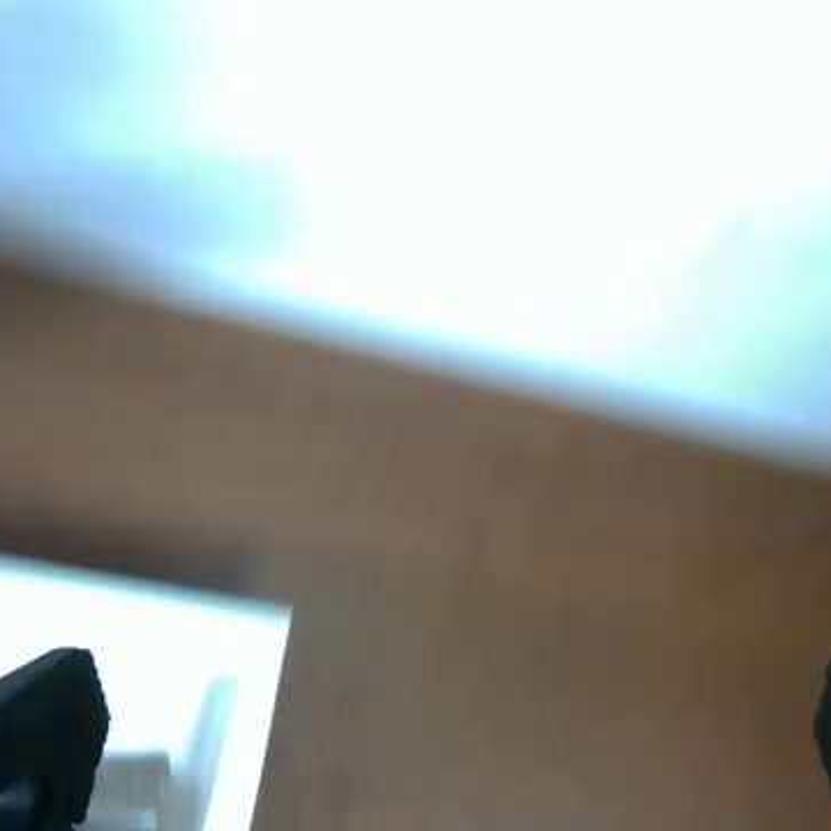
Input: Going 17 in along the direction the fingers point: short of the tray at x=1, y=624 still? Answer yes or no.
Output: no
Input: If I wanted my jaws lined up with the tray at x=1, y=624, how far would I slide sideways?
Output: 7.9 in left
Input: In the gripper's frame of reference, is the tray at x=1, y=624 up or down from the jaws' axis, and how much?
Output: 6.0 in down
